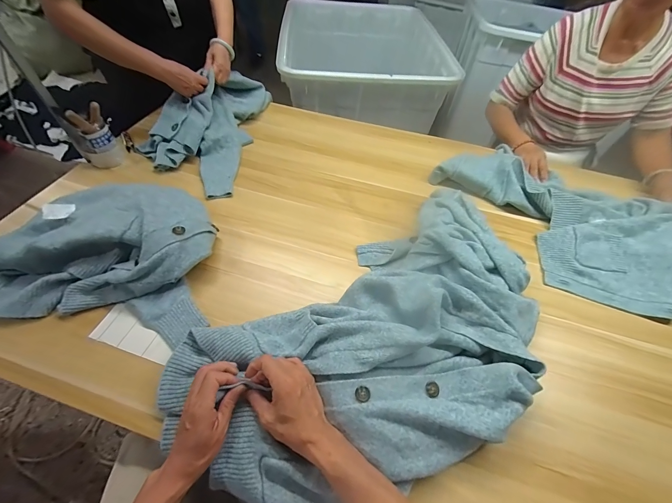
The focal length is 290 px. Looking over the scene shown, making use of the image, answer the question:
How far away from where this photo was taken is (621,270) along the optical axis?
2.156 feet

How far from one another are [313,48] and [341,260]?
1.412 metres

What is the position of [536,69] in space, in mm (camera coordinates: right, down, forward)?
(600, -543, 860)

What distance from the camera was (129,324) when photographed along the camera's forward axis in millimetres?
526

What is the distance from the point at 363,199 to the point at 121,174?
666 millimetres

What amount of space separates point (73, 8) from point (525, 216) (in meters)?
1.136

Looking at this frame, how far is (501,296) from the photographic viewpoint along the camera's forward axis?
19.85 inches

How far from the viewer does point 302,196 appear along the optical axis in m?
0.774

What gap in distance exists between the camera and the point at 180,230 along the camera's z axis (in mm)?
554

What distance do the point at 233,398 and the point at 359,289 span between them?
0.877 feet

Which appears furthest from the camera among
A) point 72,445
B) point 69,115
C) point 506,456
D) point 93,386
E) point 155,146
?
point 72,445

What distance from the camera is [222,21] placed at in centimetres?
80.8

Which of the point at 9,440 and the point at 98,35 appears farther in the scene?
the point at 9,440

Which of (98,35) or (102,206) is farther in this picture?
(98,35)

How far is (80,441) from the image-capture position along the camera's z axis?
0.950 meters

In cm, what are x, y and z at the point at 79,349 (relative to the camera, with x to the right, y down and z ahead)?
(-46.9, 17.9, 52.6)

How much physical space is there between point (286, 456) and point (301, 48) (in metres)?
1.756

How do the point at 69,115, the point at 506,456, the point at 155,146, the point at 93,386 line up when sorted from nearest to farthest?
the point at 506,456 → the point at 93,386 → the point at 69,115 → the point at 155,146

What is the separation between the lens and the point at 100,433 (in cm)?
98.0

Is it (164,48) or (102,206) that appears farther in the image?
(164,48)

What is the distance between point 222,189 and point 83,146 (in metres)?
0.357

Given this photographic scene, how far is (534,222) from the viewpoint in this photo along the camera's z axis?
2.441ft

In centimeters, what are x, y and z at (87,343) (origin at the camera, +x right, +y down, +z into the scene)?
(-45.4, 16.8, 52.6)
